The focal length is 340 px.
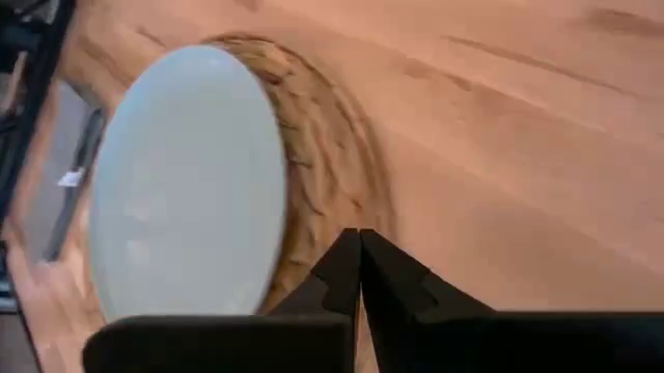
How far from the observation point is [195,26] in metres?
0.336

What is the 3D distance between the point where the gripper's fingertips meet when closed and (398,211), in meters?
0.098

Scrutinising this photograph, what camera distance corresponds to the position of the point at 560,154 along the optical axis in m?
0.161

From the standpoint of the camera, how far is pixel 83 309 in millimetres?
408

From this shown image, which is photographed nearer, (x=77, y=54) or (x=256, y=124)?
(x=256, y=124)

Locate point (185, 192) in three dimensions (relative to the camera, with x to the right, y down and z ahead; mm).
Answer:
(-126, 5, 296)

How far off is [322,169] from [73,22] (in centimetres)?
54.5

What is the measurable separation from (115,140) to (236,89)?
177 millimetres

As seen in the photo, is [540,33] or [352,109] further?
[352,109]

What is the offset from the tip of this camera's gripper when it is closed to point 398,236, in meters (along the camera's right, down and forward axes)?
(0.031, 0.011, 0.091)

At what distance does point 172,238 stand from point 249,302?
113 mm

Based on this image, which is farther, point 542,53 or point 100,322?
point 100,322

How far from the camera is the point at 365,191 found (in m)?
0.207

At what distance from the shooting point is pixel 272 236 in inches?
8.83

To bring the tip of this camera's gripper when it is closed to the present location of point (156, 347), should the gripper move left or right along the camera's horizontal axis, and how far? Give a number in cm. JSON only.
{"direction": "left", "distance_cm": 2.9}

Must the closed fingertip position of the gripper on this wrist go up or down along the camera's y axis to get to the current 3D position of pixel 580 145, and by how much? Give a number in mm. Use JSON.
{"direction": "up", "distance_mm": 38}

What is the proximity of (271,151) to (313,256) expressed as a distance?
0.255 feet

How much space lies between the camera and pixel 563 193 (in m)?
0.158

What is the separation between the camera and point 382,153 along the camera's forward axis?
0.212 metres

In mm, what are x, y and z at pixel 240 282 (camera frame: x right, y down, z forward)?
(-64, 69, 243)

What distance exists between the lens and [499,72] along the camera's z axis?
0.179 metres

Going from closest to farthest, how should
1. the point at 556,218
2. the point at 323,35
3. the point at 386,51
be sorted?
the point at 556,218, the point at 386,51, the point at 323,35

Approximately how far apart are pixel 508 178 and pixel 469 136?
3.1cm

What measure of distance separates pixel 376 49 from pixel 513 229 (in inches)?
5.46

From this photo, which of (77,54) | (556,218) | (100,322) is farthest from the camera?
(77,54)

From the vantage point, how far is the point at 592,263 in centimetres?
15.0

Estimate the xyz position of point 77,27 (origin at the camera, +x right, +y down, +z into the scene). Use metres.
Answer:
(-0.381, -0.242, 0.506)
